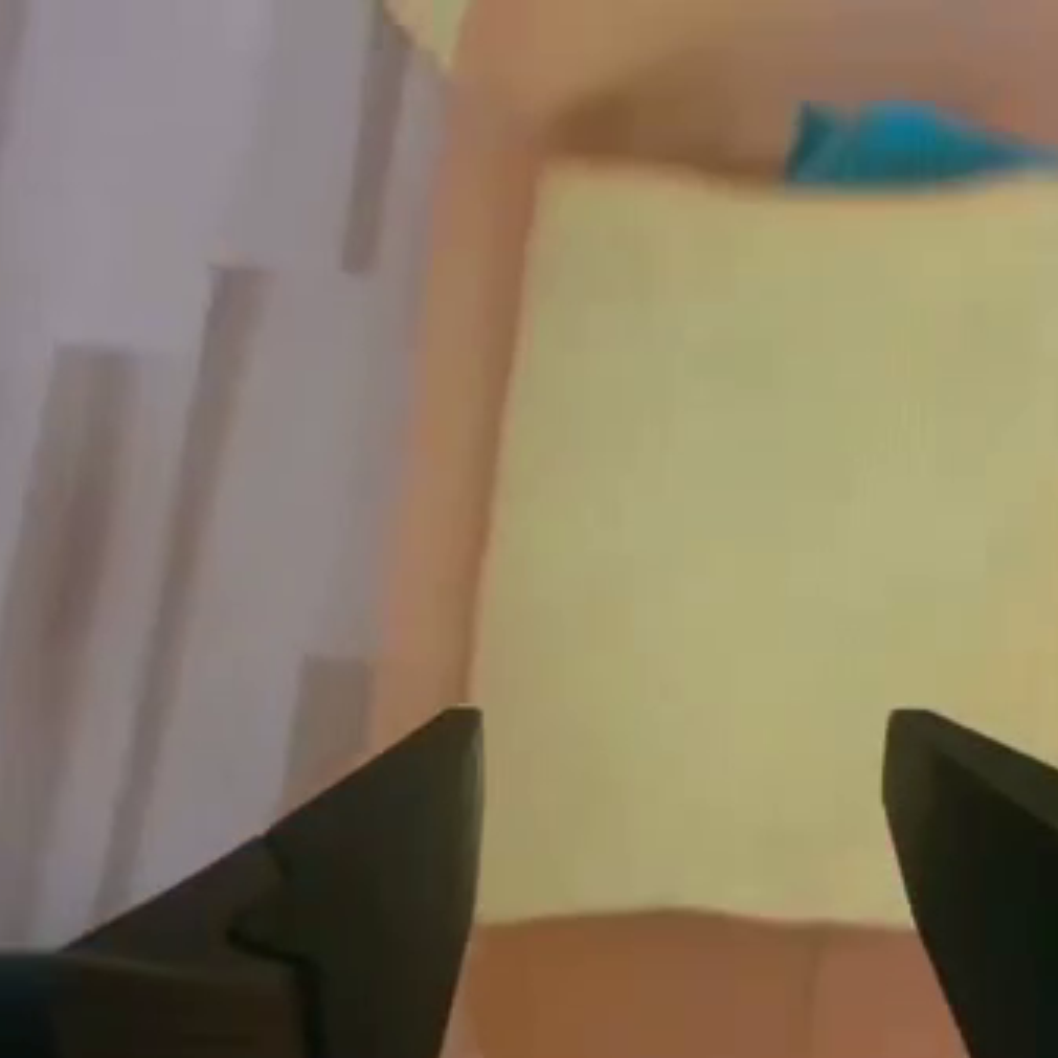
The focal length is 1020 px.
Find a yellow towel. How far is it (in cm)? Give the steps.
Position in the image: (795, 550)
Edges: (782, 919), (801, 194)
Apparent span = sqrt((801 - 782)**2 + (919 - 194)**2) = 725 px
True span ~ 15.0 cm
Distance from the camera = focal length * true span / apparent span = 1020 * 15.0 / 725 = 21.1 cm
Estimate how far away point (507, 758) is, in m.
0.218
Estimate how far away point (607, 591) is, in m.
0.214
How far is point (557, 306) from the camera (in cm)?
21.8
